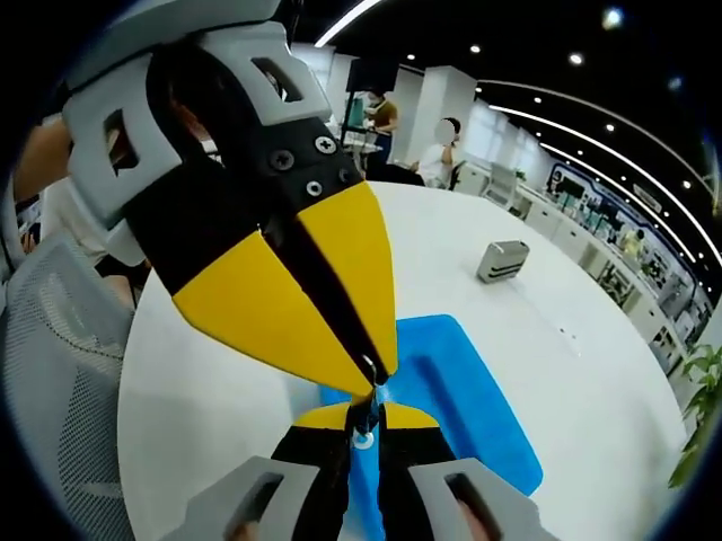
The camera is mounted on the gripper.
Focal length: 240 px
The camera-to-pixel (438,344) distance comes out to 20 cm.
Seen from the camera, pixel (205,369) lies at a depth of 17 cm.
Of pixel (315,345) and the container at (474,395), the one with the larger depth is the container at (474,395).
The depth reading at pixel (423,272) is 35 cm.
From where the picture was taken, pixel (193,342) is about 19 cm away.
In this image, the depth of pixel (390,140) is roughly 213 cm.
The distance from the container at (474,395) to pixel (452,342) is 5 cm.
